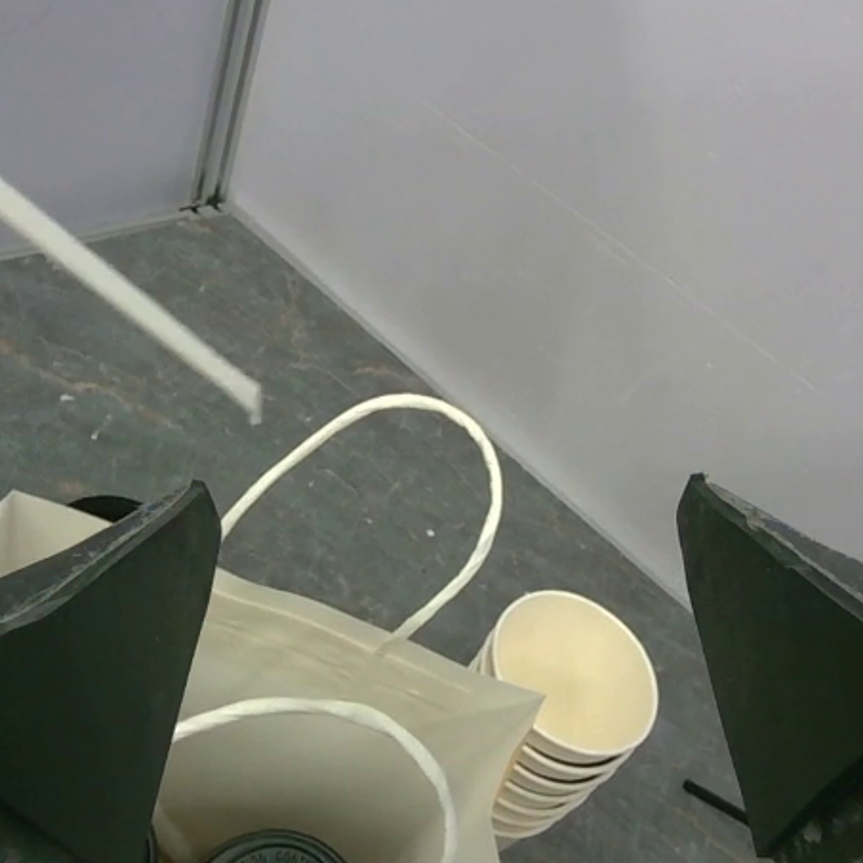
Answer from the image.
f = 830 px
Based on this wrist cam shot, is the brown paper bag at (317, 637) left of where the TCP is now?
[a] No
[b] Yes
[b]
After going 1 in forward, am I still short of the brown paper bag at (317, 637)?
[a] No
[b] Yes
[b]
